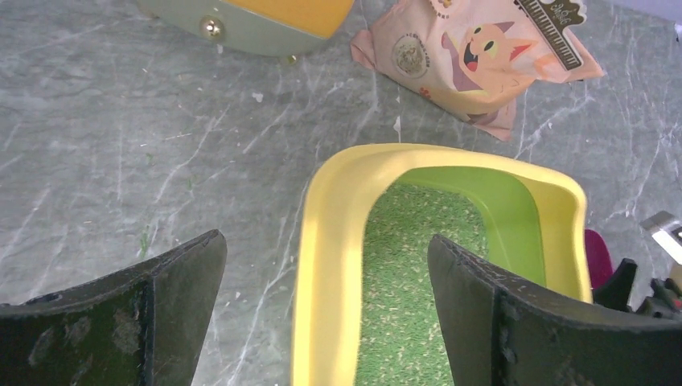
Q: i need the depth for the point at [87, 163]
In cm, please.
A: Approx. 34.2 centimeters
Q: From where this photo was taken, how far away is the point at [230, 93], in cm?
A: Approx. 39.5 centimeters
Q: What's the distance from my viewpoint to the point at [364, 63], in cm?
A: Approx. 45.1 centimeters
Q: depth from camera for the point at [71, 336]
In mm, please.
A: Approx. 63 millimeters
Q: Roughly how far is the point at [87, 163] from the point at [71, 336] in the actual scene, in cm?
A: Approx. 34.9 centimeters
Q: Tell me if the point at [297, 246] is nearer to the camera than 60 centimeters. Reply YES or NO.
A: YES
